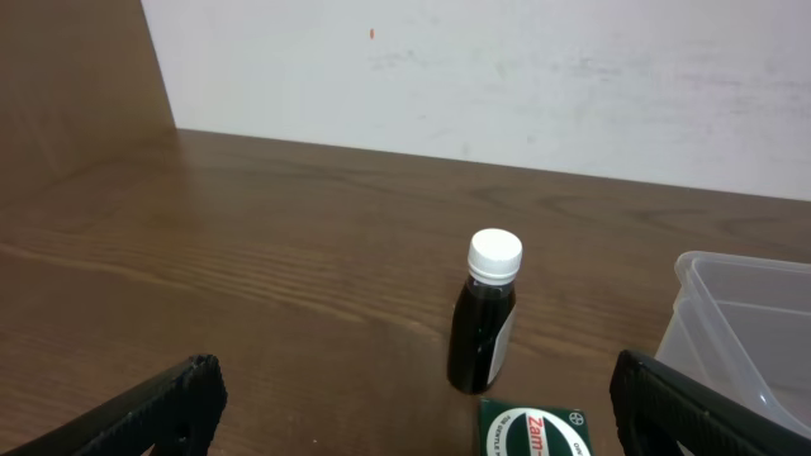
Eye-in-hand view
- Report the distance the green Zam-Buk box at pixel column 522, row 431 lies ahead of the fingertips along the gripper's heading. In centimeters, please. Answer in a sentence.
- In the pointing direction, the distance still to close between the jaws and the green Zam-Buk box at pixel column 522, row 431 is 8.5 centimeters.
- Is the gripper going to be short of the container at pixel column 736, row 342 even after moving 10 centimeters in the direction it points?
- no
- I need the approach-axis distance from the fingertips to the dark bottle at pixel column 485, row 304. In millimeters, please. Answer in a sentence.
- Ignoring sideways offset, the dark bottle at pixel column 485, row 304 is ahead of the fingertips along the approach axis by 128 millimeters.
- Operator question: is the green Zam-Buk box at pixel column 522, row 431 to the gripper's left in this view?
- no
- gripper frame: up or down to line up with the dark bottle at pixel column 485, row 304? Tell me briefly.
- Shift down.
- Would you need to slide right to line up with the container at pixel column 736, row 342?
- yes
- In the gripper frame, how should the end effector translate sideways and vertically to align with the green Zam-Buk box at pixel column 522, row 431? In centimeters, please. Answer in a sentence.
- It's 6.4 centimeters right and 13.0 centimeters down in the gripper's frame.
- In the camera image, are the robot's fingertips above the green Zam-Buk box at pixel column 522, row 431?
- Yes.
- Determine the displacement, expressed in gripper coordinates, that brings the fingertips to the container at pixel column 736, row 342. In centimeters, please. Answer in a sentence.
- Move the gripper 15.7 centimeters right, 6.1 centimeters down and 8.0 centimeters forward.
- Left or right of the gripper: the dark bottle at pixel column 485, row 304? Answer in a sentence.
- The dark bottle at pixel column 485, row 304 lies to the gripper's right.
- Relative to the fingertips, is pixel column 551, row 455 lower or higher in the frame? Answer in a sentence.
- In the frame, pixel column 551, row 455 appears lower than the fingertips.
